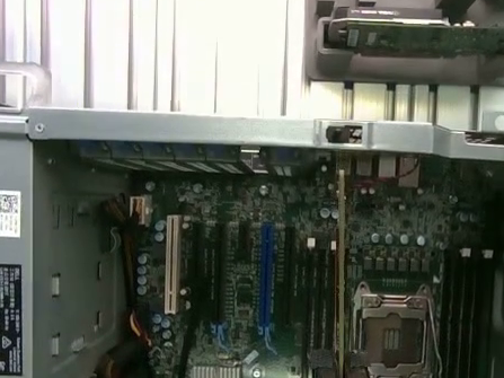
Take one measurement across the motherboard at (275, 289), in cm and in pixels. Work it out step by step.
Physical size ~ 30.5 cm
Edge pixels: (138, 301), (477, 272)
Size in the image = sqrt((477 - 138)**2 + (301 - 272)**2) = 340 px
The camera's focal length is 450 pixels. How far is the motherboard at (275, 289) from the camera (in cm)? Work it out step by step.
Distance = focal length * physical size / size in the image = 450 * 30.5 / 340 = 40.4 cm
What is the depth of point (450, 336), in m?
0.40
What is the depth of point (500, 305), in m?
0.40
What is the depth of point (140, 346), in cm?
34.1
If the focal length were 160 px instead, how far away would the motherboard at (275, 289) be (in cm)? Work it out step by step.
Distance = focal length * physical size / size in the image = 160 * 30.5 / 340 = 14.4 cm
